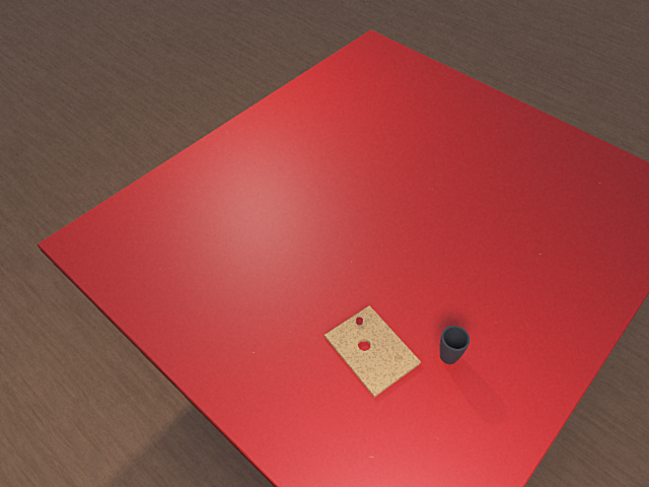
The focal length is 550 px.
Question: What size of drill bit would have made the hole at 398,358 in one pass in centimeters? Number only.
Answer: 1.5

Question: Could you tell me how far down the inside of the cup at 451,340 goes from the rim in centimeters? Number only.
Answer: 6.4

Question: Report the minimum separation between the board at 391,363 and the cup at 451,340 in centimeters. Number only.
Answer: 3.6

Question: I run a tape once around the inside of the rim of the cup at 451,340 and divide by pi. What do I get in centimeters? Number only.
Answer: 4.1

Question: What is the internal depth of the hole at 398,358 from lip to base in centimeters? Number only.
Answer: 0.5

